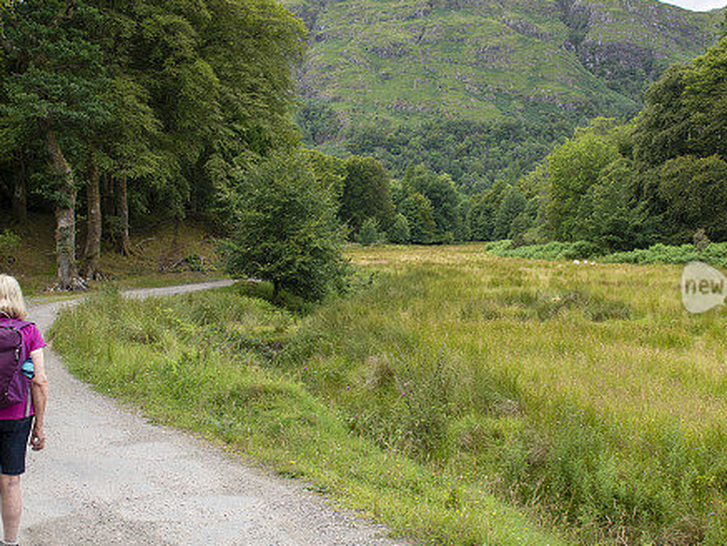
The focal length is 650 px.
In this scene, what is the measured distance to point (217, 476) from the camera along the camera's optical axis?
6.33 m

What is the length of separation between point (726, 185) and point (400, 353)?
118 feet

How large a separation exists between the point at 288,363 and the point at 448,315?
5586 millimetres

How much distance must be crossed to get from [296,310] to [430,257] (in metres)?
31.0

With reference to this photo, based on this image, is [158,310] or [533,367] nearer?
[533,367]

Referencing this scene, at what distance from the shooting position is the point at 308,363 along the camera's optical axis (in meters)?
12.7

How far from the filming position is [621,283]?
23537 millimetres

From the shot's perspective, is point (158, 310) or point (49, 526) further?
point (158, 310)

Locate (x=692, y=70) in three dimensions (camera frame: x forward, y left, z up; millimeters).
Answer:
(44903, -23140, 14136)

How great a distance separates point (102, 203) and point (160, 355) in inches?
1034

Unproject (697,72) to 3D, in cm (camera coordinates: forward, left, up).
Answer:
(4399, -2302, 1374)

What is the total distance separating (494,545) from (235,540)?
1.94 m

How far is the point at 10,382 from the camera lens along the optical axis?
14.1ft

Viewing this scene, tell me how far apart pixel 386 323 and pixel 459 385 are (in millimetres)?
5664

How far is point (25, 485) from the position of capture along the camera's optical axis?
5965 millimetres

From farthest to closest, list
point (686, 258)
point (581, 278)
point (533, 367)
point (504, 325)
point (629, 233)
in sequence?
point (629, 233), point (686, 258), point (581, 278), point (504, 325), point (533, 367)

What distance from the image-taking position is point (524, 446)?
24.7ft

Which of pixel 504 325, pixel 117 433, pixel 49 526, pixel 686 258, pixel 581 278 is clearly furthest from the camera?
pixel 686 258

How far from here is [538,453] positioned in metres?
7.24

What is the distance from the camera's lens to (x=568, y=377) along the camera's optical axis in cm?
1002

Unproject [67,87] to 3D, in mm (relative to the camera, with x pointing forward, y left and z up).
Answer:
(23023, 10286, 6436)

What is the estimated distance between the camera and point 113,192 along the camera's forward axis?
3348 cm

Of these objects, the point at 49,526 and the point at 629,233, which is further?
the point at 629,233
